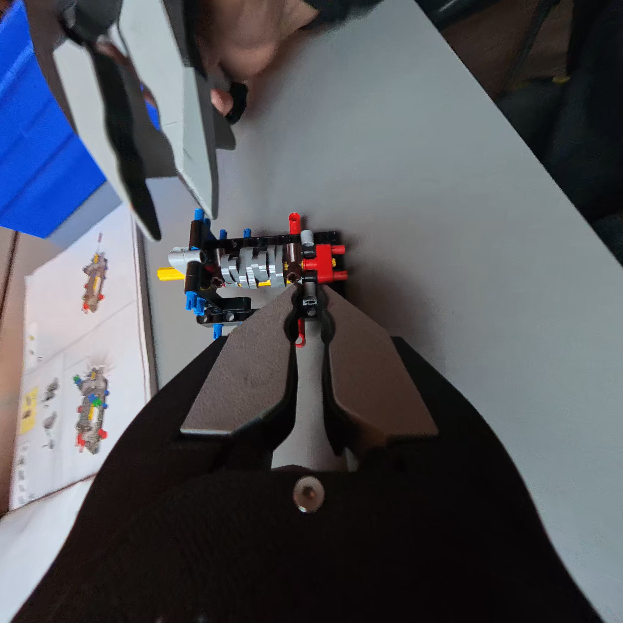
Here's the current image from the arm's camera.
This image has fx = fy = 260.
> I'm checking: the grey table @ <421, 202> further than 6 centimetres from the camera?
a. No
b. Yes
b
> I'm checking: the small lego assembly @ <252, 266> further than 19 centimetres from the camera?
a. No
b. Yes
a
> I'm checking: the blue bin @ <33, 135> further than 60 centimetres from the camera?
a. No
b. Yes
a
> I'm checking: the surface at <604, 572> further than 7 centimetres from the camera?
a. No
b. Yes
b
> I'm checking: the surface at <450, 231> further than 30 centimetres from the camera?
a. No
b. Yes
a
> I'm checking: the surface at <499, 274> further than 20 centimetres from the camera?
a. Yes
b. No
b
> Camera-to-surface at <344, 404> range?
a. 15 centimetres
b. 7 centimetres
b
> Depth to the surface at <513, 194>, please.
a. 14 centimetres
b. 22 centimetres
a
